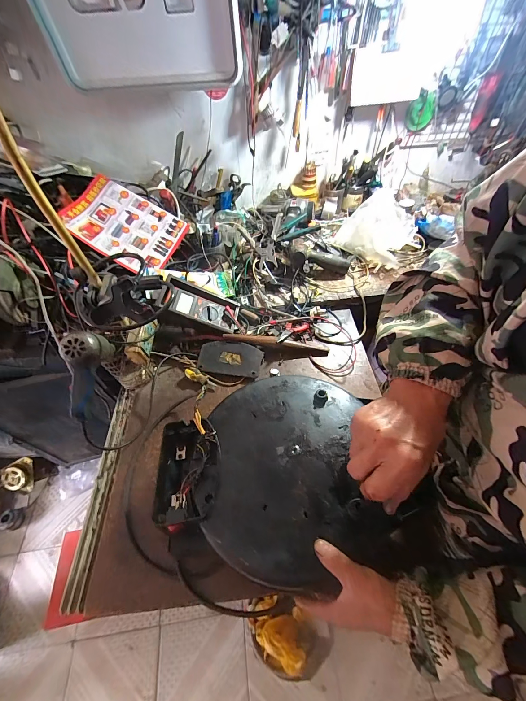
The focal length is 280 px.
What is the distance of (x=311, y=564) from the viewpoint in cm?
35.4

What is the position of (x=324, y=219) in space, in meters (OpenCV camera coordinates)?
(0.241, -0.502, 1.070)

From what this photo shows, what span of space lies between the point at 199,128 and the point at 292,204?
0.382m

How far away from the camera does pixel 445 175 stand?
1081 millimetres

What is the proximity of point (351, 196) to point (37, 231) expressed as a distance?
1.024 m

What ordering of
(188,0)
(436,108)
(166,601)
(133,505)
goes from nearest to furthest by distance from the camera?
(166,601)
(133,505)
(188,0)
(436,108)

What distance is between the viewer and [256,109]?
86.1 cm

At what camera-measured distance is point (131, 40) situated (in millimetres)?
761

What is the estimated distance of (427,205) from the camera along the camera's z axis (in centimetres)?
102.1

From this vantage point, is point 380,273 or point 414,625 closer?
point 414,625

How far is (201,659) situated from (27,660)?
56.4 cm

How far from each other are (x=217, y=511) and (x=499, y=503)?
0.336 meters

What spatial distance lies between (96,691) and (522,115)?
2224 mm

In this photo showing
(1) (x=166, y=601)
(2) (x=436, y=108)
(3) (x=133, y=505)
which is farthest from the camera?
(2) (x=436, y=108)

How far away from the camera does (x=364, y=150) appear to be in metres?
1.019

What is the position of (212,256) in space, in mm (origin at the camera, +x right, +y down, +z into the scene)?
(-155, -293, 887)

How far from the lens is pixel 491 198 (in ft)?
0.912

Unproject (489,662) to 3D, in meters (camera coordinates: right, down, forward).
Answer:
(0.210, 0.289, 0.249)

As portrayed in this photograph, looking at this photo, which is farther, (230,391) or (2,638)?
(2,638)

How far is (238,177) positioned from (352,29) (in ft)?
1.630

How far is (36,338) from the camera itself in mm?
764

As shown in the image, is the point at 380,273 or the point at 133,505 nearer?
the point at 133,505

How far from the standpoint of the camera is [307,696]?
0.834 metres
